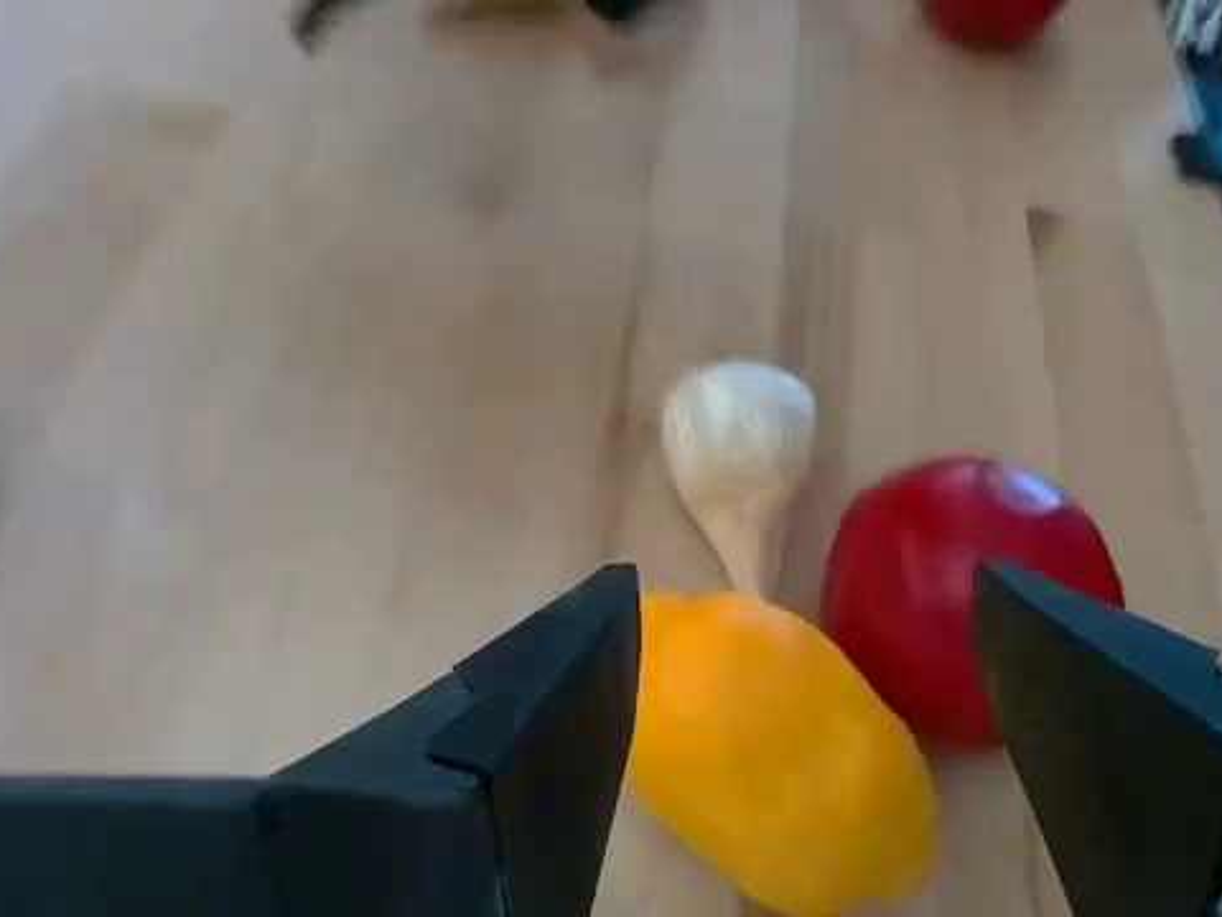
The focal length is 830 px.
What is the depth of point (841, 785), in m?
0.155
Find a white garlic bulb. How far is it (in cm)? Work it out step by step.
Location: (742, 441)
Endpoints: (717, 551), (749, 360)
Apparent size = sqrt((749 - 717)**2 + (551 - 360)**2) = 194 px
Actual size ~ 4.9 cm
Distance = focal length * actual size / apparent size = 830 * 4.9 / 194 = 21.0 cm
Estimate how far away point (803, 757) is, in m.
0.155
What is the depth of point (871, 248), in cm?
28.9
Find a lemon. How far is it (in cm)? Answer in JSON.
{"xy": [782, 750], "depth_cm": 15.5}
